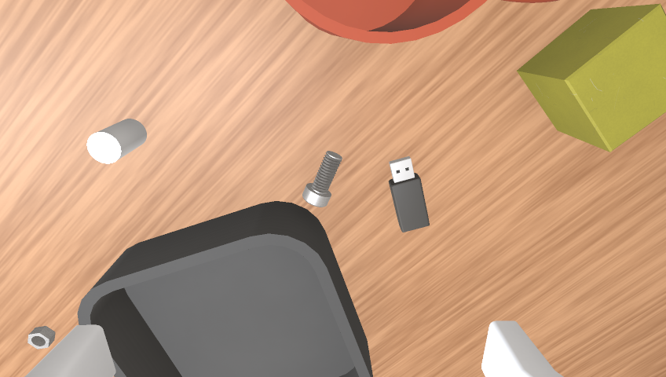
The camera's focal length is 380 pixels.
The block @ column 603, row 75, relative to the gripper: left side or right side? right
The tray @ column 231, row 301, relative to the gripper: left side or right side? left
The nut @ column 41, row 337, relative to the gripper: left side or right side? left
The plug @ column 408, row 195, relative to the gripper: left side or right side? right
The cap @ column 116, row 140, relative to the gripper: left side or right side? left
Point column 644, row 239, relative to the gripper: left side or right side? right
